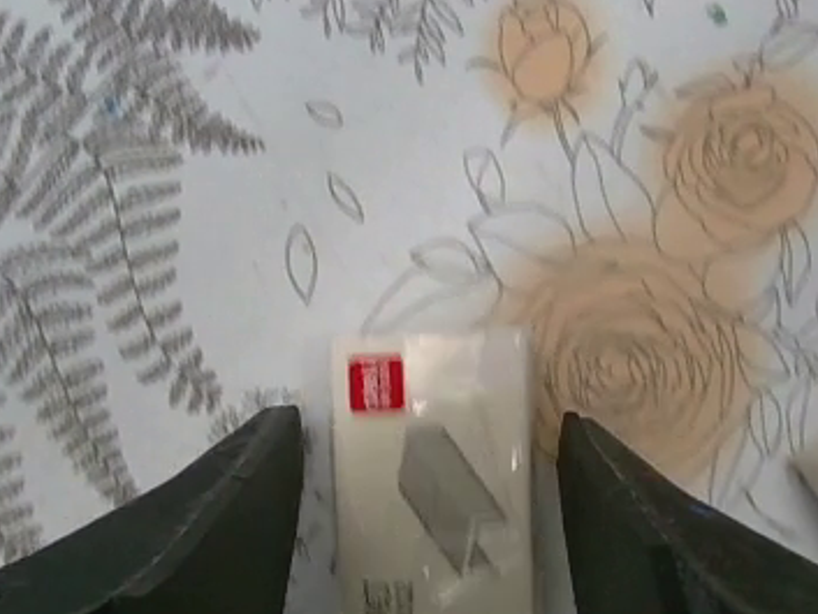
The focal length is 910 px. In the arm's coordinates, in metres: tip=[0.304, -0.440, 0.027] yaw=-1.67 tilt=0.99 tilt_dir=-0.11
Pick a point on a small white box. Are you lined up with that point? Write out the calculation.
Small white box: at (434, 408)
Going straight down, the gripper lands at: (430, 433)
Error right in the image: about 0.000 m
Error up in the image: about 0.004 m
Image right, in the arm's axes = (cos(yaw), sin(yaw)) = (cos(-1.67), sin(-1.67)) = (-0.099, -0.995)
Image up, in the arm's axes = (-sin(yaw), cos(yaw)) = (0.995, -0.099)
Move = error right * image right + error up * image up = 0.000 * (-0.099, -0.995) + 0.004 * (0.995, -0.099) = (0.004, 0.000) m
Goal = tip + move = (0.304, -0.440) + (0.004, 0.000) = (0.308, -0.440) m
Distance to move = sqrt(0.004^2 + 0.000^2) = 0.004 m
Lined up (within 0.02 m)? 0.004 < 0.02, so yes
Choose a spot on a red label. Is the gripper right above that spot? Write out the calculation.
Red label: at (376, 378)
Going straight down, the gripper lands at: (430, 433)
Error right in the image: about -0.009 m
Error up in the image: about 0.008 m
Image right, in the arm's axes = (cos(yaw), sin(yaw)) = (cos(-1.67), sin(-1.67)) = (-0.099, -0.995)
Image up, in the arm's axes = (-sin(yaw), cos(yaw)) = (0.995, -0.099)
Move = error right * image right + error up * image up = -0.009 * (-0.099, -0.995) + 0.008 * (0.995, -0.099) = (0.009, 0.008) m
Goal = tip + move = (0.304, -0.440) + (0.009, 0.008) = (0.313, -0.432) m
Distance to move = sqrt(0.009^2 + 0.008^2) = 0.012 m
Lined up (within 0.02 m)? 0.012 < 0.02, so yes
